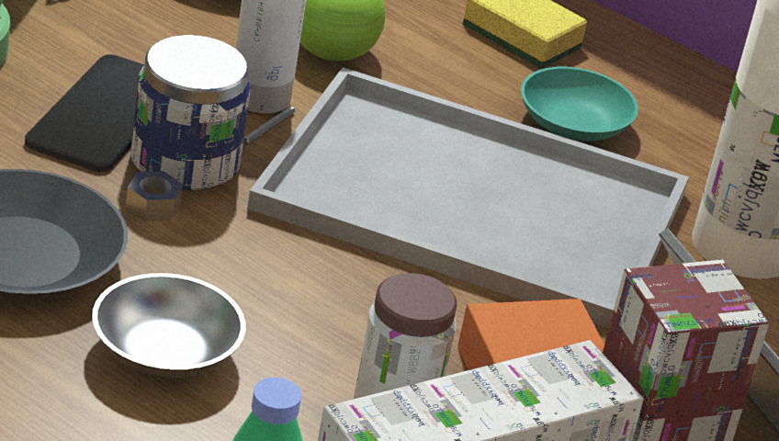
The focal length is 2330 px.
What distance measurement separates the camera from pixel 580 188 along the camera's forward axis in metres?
1.95

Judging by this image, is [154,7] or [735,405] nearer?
[735,405]

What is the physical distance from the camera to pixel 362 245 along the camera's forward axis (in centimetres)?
184.4

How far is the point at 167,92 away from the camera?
5.973ft

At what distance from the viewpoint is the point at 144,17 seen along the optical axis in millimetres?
2078

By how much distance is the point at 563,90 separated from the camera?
6.779 ft

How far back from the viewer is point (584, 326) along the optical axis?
173.4 cm

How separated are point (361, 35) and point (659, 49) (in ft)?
1.02

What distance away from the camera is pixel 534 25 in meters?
2.11

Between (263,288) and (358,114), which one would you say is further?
(358,114)

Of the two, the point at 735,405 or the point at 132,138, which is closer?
the point at 735,405

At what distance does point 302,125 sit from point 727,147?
1.159ft

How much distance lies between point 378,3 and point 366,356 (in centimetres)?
50.3

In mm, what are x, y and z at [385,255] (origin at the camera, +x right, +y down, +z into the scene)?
(-3, 28, 1840)

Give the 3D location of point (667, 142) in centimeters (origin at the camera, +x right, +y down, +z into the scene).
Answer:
(24.4, -6.8, 204.0)

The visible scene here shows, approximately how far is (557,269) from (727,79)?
0.38 meters

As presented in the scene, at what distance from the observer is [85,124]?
1.91 m
